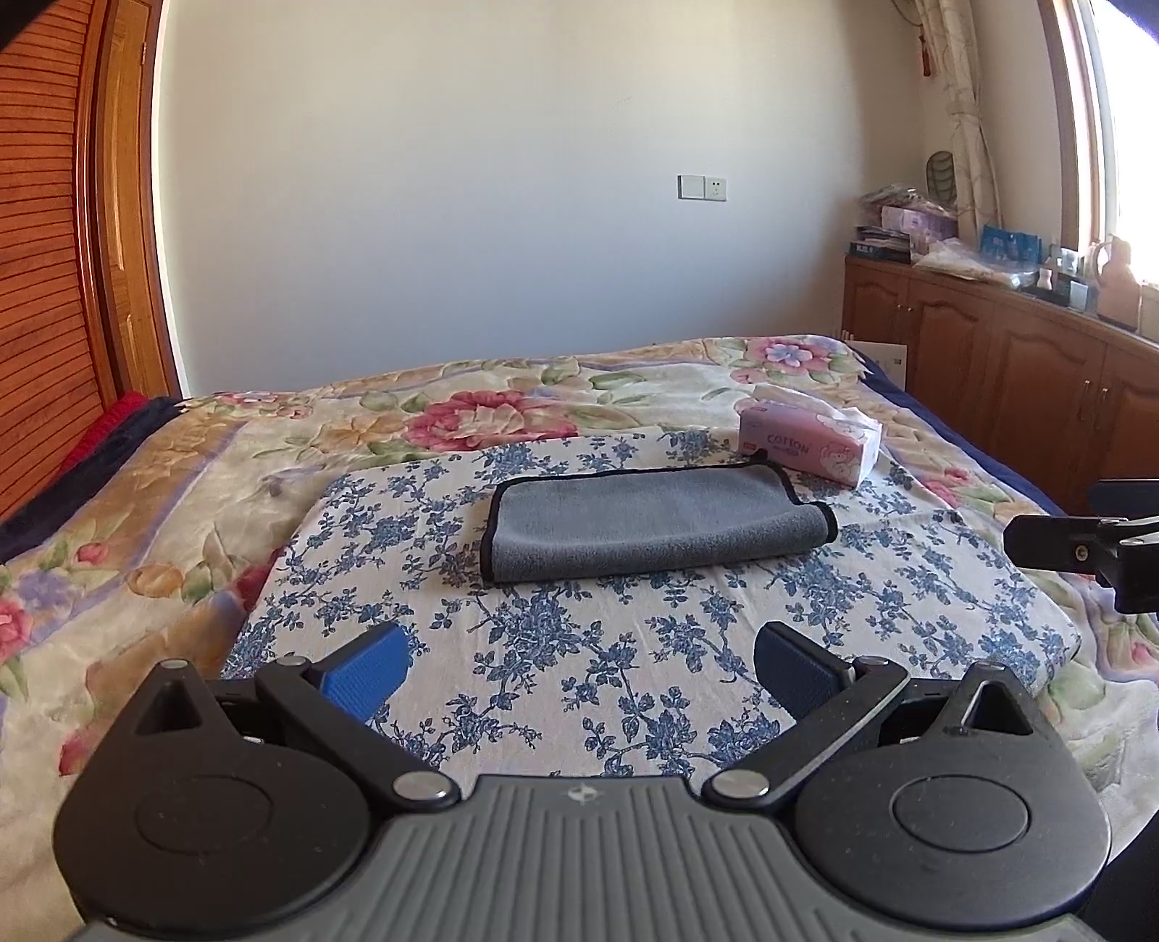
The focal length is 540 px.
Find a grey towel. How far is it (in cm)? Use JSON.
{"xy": [666, 518], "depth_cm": 49.1}
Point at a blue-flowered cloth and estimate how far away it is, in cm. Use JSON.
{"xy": [625, 675], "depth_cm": 33.0}
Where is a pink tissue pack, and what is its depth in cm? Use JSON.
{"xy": [823, 440], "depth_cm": 55.4}
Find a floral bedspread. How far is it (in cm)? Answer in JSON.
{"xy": [163, 564], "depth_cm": 46.5}
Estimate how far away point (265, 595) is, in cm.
40.7
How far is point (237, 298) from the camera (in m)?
1.52
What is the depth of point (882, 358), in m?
1.58
